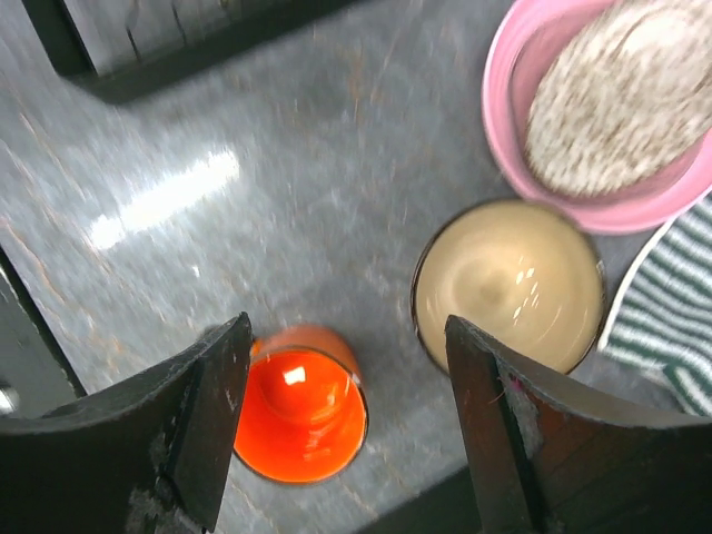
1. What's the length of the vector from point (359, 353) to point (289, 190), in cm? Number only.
13.9
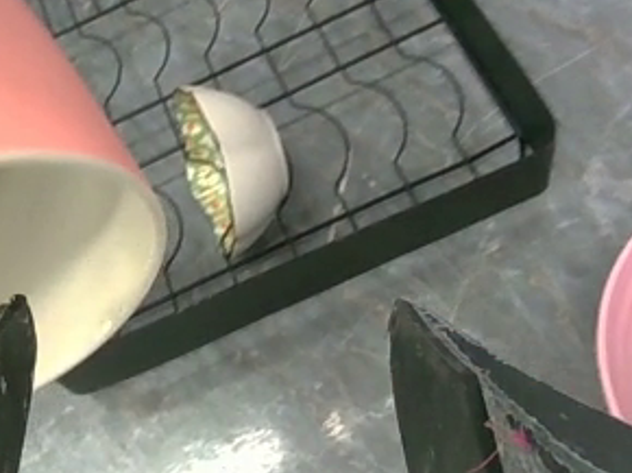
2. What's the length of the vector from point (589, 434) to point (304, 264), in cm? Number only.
33.0
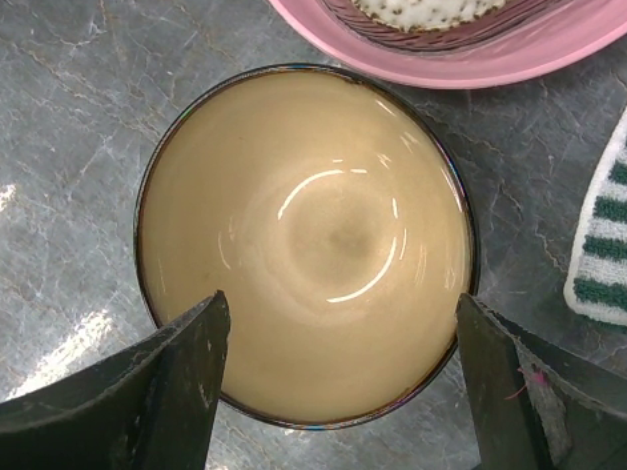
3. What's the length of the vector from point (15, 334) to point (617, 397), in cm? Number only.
32.9
